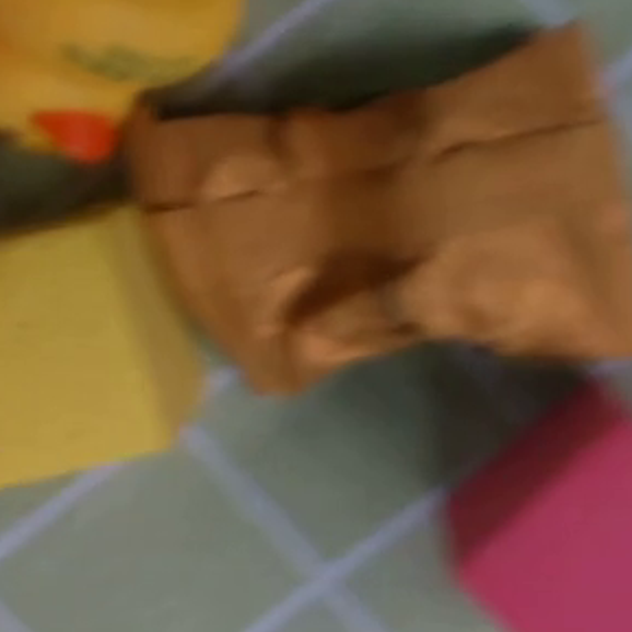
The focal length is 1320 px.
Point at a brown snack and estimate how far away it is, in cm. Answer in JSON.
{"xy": [405, 237], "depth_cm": 21.1}
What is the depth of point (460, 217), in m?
0.209
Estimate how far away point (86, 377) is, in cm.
19.5
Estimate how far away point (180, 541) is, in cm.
23.8
